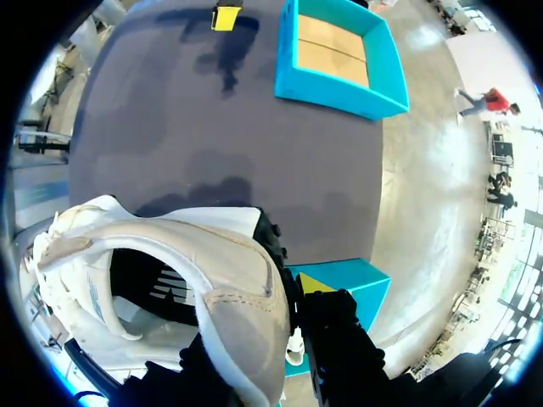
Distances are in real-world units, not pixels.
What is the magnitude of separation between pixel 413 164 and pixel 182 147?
206.2cm

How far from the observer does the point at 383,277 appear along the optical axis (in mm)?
383

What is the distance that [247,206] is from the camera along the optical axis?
0.390 metres

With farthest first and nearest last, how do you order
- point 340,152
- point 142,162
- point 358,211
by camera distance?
point 358,211
point 340,152
point 142,162

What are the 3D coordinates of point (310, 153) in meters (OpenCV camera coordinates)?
(0.064, -0.131, 0.404)

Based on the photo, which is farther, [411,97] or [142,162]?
[411,97]

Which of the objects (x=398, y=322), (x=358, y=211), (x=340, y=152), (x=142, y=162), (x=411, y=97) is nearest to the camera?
(x=142, y=162)

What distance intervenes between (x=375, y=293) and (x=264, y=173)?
1.454 ft

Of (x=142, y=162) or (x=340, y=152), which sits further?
(x=340, y=152)

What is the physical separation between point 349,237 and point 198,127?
1.566ft

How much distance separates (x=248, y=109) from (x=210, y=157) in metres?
0.134

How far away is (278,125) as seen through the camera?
37.2 centimetres

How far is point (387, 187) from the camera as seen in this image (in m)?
1.476

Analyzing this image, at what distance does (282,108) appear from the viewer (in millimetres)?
366

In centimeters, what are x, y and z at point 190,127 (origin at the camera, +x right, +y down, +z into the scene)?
(-20.3, -17.6, 32.3)

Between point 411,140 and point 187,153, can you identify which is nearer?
point 187,153

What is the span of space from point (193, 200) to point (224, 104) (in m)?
0.224

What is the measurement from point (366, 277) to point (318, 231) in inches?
6.92

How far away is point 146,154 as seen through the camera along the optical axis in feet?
0.997

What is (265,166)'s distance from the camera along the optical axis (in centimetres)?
38.4

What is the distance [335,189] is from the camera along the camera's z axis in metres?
0.439

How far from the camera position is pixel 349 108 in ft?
1.231

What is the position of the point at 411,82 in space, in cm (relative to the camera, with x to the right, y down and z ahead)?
(156.8, -155.0, 135.0)
